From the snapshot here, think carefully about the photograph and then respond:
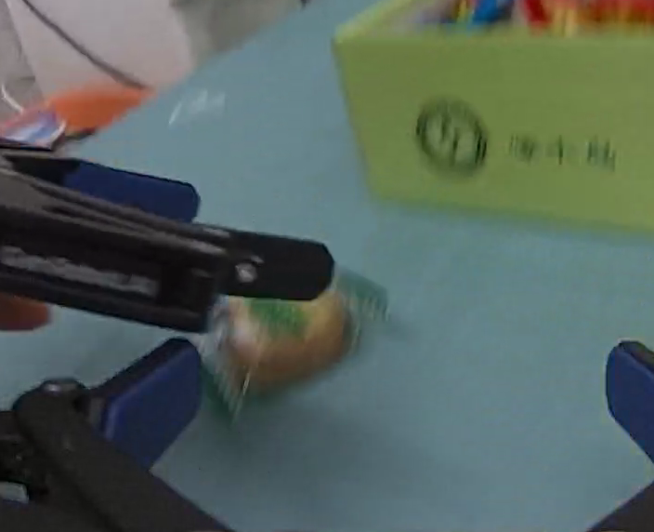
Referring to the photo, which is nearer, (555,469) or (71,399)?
(71,399)

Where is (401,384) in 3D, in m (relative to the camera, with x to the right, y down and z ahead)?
(0.027, 0.044, 0.250)

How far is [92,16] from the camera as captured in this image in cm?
82.2

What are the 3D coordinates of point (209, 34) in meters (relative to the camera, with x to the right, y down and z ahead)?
(-0.144, -0.269, 0.780)

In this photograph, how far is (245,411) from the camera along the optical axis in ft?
0.85

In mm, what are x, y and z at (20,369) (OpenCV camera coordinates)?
(-153, 54, 320)

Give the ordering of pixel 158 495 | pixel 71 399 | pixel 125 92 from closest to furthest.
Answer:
pixel 158 495
pixel 71 399
pixel 125 92

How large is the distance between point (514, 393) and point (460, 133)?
12.1 cm

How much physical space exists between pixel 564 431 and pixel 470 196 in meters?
0.13

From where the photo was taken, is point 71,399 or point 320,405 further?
point 320,405

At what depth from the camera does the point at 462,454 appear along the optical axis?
218 mm

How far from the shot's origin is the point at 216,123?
1.631 feet

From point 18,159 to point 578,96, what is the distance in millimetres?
208

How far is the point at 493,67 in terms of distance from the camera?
10.33 inches

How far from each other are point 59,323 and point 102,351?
0.04m

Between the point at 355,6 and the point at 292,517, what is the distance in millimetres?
569

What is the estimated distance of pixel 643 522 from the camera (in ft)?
0.20

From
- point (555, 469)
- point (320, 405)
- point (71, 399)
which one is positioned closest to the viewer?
point (71, 399)

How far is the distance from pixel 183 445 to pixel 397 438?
0.268ft

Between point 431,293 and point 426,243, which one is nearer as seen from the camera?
point 431,293

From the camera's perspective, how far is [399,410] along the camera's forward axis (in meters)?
0.24

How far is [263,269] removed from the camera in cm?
19.5

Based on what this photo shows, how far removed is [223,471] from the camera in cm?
23.9
